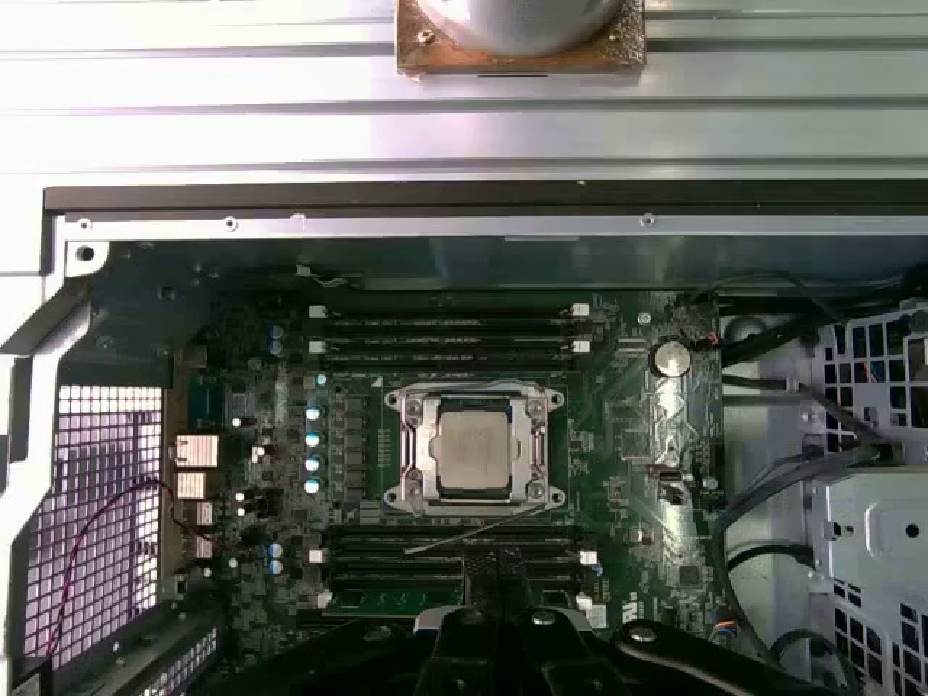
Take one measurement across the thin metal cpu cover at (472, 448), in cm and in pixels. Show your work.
Physical size ~ 8.2 cm
Edge pixels: (400, 448), (547, 448)
Size in the image = 547 - 400 = 147 px
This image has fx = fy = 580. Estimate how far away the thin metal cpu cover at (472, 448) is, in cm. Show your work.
Distance from the camera = focal length * physical size / size in the image = 580 * 8.2 / 147 = 32.4 cm
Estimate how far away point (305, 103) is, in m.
0.237
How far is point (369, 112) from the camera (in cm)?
23.7
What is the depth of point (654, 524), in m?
0.324
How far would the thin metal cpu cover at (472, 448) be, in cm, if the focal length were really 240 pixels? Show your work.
Distance from the camera = focal length * physical size / size in the image = 240 * 8.2 / 147 = 13.4 cm
